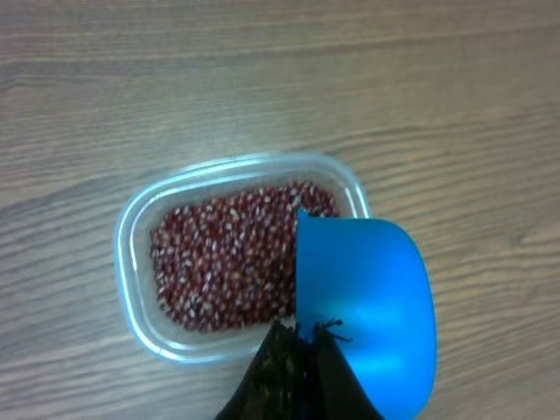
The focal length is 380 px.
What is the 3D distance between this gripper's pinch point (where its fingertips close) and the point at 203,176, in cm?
16.3

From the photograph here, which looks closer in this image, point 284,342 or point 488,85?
point 284,342

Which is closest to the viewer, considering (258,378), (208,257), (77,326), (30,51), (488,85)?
(258,378)

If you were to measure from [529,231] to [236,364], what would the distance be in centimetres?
28.8

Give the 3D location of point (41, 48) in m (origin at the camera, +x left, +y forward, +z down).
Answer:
(0.187, 0.310, -0.127)

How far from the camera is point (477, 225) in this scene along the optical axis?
332mm

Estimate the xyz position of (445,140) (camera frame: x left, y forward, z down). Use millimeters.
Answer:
(-154, 340, -65)

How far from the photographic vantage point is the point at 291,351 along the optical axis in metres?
0.076

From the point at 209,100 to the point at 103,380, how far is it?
8.99 inches

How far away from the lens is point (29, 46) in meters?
0.309

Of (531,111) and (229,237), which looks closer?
(229,237)

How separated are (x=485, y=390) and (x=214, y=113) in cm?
33.1

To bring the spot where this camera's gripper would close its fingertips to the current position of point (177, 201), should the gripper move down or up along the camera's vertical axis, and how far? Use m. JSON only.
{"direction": "up", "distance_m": 0.040}

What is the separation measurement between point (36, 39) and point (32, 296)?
199 millimetres

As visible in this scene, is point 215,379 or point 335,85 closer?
point 215,379

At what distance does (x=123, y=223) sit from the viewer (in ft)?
0.747

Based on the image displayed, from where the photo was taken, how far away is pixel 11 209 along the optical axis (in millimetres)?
292

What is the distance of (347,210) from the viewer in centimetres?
26.0

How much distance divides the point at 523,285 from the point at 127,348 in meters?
0.339

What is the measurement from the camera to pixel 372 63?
1.123 ft

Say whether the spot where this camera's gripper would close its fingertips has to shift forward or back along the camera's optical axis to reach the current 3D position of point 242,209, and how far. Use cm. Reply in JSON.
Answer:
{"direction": "forward", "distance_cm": 17.7}

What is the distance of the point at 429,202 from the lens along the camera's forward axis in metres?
0.330

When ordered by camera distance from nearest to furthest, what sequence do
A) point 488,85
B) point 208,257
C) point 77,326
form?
point 208,257 < point 77,326 < point 488,85

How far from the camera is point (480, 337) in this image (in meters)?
0.318

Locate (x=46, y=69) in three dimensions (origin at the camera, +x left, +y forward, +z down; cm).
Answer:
(18.2, 30.8, -11.0)

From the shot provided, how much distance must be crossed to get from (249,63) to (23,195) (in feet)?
0.665

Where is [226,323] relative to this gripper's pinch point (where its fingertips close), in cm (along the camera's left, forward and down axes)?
(4.2, 15.7, 4.0)
